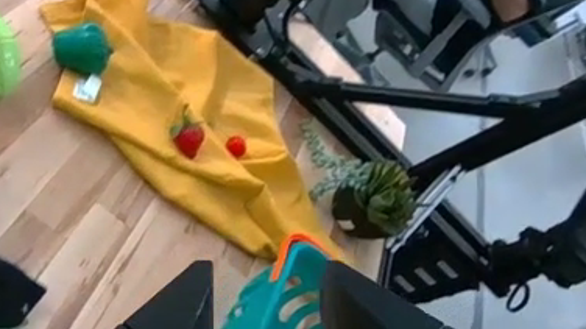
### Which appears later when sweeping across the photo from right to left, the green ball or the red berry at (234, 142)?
the green ball

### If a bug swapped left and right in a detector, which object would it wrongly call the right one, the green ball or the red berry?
the green ball

